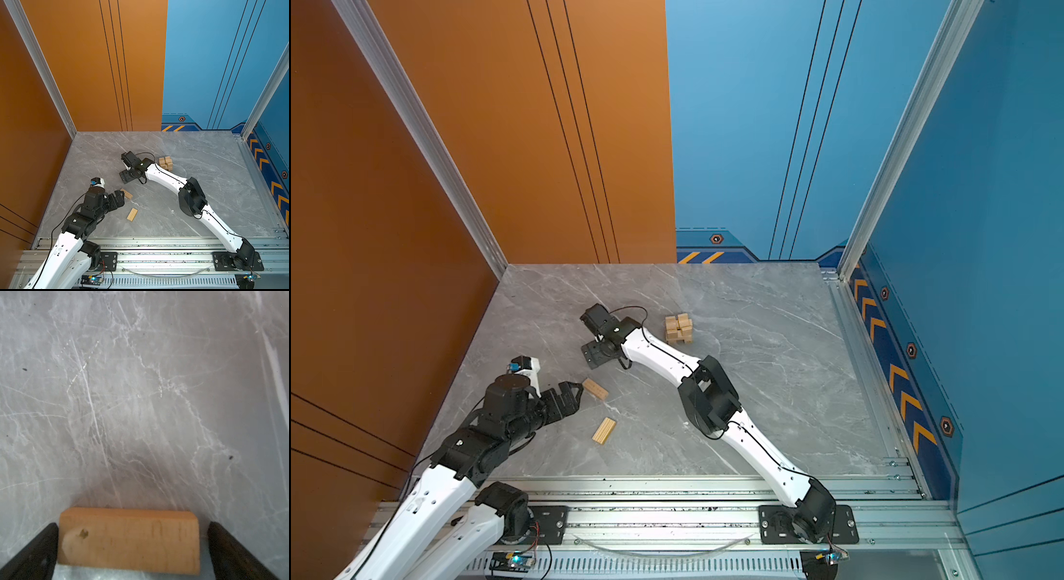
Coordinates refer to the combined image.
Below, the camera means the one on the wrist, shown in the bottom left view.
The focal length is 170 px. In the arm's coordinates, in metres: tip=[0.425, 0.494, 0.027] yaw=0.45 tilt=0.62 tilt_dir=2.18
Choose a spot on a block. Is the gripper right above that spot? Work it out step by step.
Block: at (128, 541)
Where the gripper would land: (131, 531)
Error right in the picture ≈ 0.000 m
Error up in the picture ≈ -0.003 m
Picture right, in the arm's axes = (cos(yaw), sin(yaw)) = (cos(0.45), sin(0.45)) = (0.900, 0.435)
Picture up, in the arm's axes = (-sin(yaw), cos(yaw)) = (-0.435, 0.900)
Move = error right × picture right + error up × picture up = 0.000 × (0.900, 0.435) + (-0.003) × (-0.435, 0.900) = (0.001, -0.003) m
Goal = tip + move = (0.425, 0.494) + (0.001, -0.003) = (0.426, 0.491) m
Distance to move = √(0.001² + (-0.003)²) = 0.003 m
Lined up (within 0.02 m)? 0.003 < 0.02, so yes
